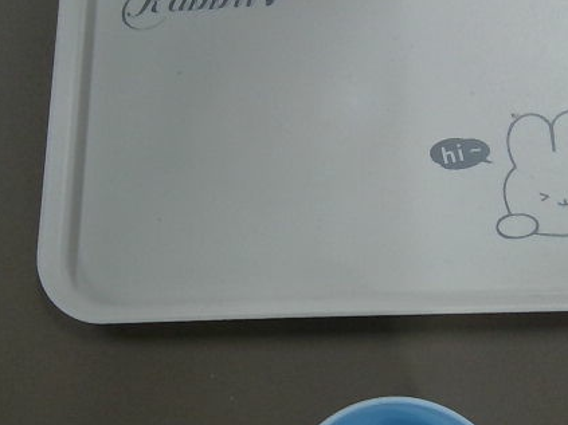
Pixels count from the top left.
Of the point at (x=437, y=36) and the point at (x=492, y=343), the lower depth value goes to the point at (x=492, y=343).
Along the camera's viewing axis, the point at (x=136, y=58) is 33.8 centimeters out.
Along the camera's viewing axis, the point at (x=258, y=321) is 29.1 centimeters out.
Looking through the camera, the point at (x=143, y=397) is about 28.8 centimeters away.
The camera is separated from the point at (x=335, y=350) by 28.2 centimeters.
